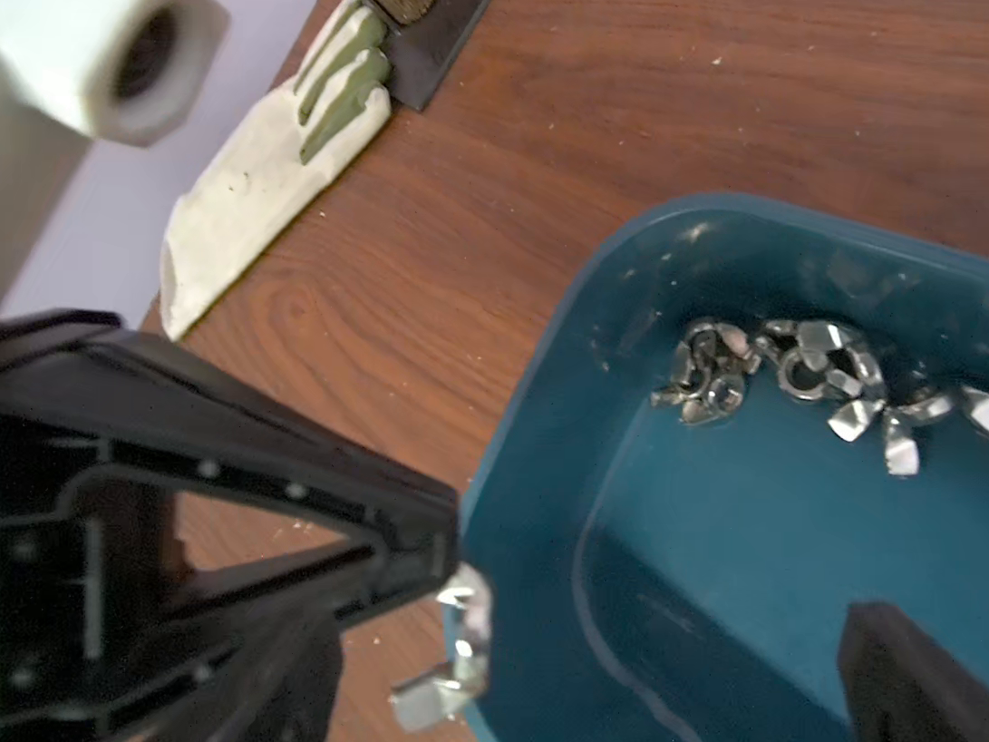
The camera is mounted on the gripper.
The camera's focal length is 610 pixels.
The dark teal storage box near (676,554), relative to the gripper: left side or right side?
right

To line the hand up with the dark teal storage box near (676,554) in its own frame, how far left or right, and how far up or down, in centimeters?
4.0 cm to the right, 8.7 cm down

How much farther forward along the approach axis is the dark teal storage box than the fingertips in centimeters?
9.5 cm

